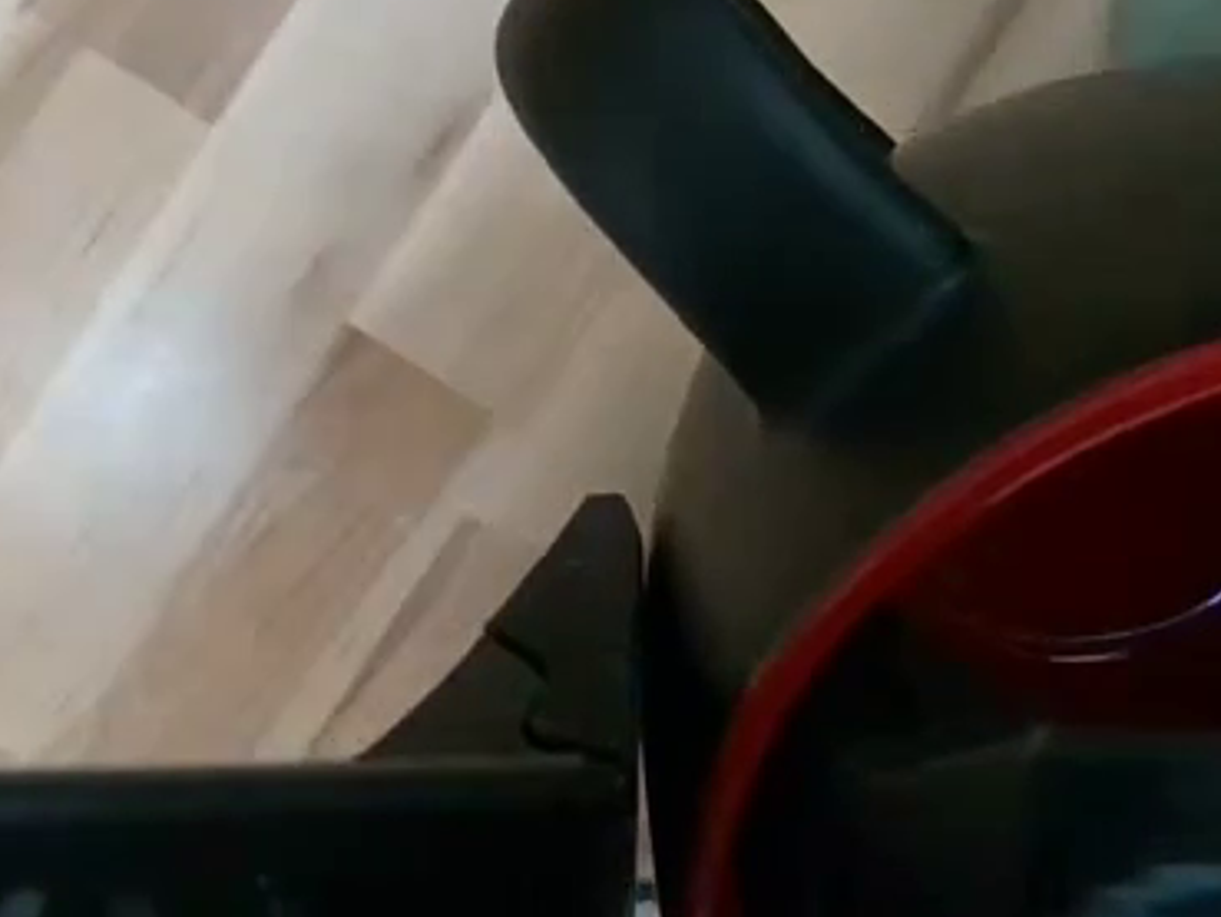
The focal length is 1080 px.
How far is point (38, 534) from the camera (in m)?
0.226
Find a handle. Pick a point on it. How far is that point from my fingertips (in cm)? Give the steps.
Where the fingertips would meet: pixel (661, 546), depth ≈ 10.9 cm
Handle: pixel (719, 157), depth ≈ 8.0 cm
Ahead = object depth - fingertip depth = 8.0 - 10.9 = -2.9 cm
Right of the fingertips ≈ 0.2 cm
Down from the fingertips ≈ -3.4 cm
Total distance = √(ahead² + right² + down²) = √((-2.9)² + 0.2² + (-3.4)²) = 4.5 cm
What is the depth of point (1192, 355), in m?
0.063
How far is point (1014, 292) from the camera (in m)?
0.076
